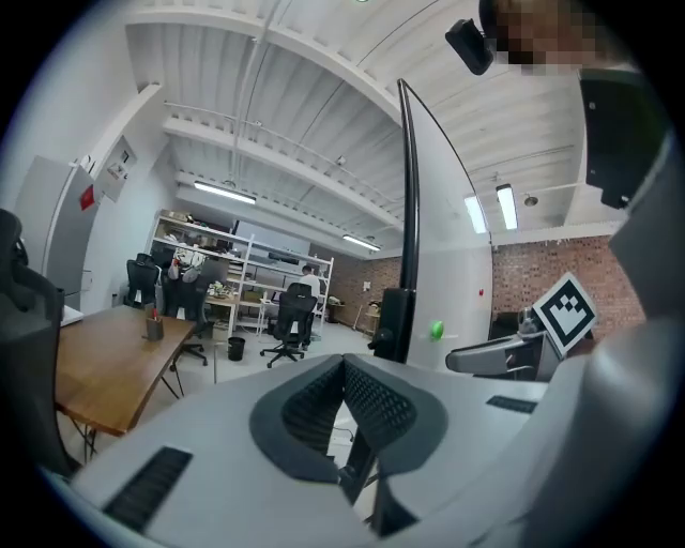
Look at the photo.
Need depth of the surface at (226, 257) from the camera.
About 3.181 m from the camera.
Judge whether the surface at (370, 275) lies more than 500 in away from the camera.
No.
